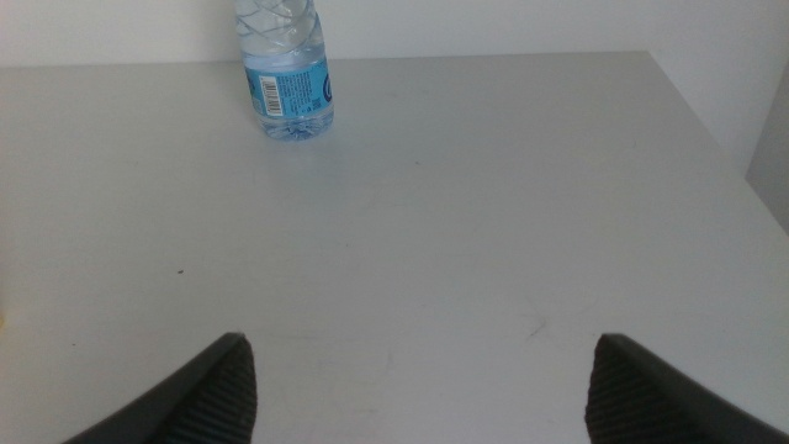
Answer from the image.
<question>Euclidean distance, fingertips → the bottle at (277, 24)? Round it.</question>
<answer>35 centimeters from the fingertips.</answer>
